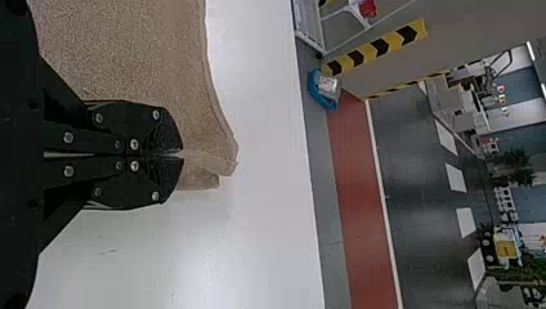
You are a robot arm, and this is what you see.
Prompt: Find the depth of the point at (264, 36).
Response: 0.41 m

Prompt: Range to the point at (403, 173)?
Response: 3.47 m

Prompt: Which is further into the scene, the point at (529, 99) or the point at (379, 229)?
Response: the point at (529, 99)

Prompt: For the point at (424, 146) and the point at (262, 265), whose distance to the camera is larger?
Response: the point at (424, 146)

Prompt: Depth of the point at (332, 61) from the viewer?
Response: 2.25 m

